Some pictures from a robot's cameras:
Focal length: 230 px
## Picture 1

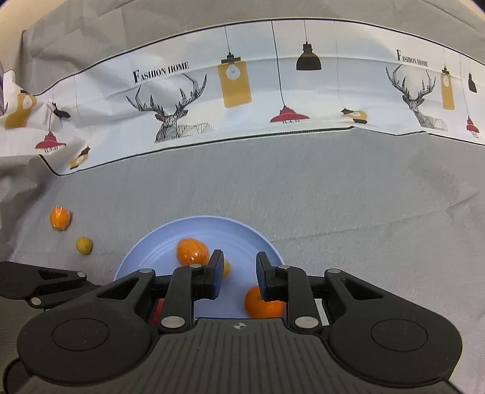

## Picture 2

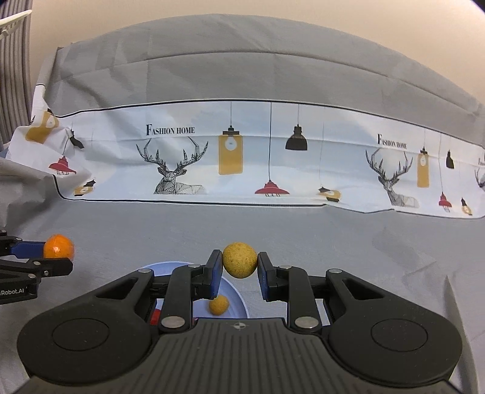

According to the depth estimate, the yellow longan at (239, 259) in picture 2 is 13.5 centimeters from the camera.
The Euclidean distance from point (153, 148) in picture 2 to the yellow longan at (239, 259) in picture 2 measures 50.9 centimeters.
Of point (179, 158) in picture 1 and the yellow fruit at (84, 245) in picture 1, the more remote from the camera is point (179, 158) in picture 1.
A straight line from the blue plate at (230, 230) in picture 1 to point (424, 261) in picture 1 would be 26.3 centimeters long.
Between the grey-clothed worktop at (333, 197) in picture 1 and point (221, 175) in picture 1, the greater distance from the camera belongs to point (221, 175) in picture 1.
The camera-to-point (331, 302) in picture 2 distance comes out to 8.0 centimeters.
